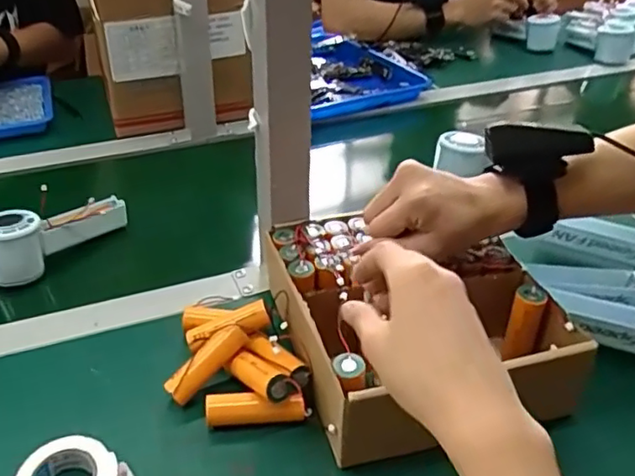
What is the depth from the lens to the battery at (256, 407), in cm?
43.6
